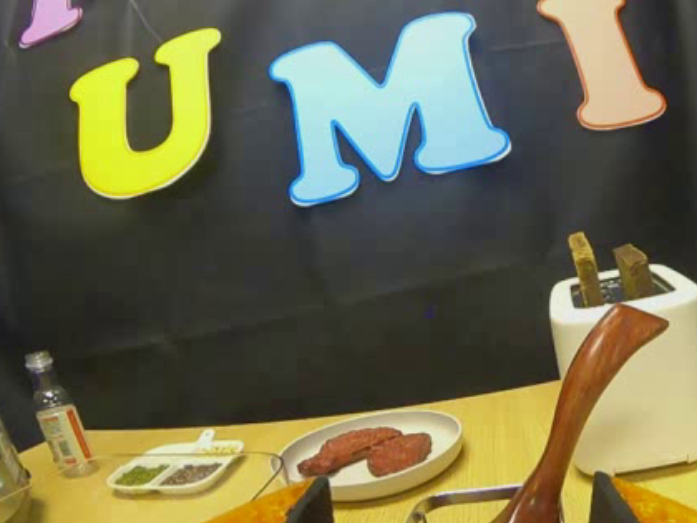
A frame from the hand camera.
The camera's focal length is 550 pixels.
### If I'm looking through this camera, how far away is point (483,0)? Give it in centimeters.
77.7 centimeters

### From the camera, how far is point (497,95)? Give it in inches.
30.2 inches

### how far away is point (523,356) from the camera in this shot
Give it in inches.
29.7 inches

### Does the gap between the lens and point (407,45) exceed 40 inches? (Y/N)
N

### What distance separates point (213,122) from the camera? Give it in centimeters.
84.4 centimeters

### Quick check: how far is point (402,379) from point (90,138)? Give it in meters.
0.730 meters

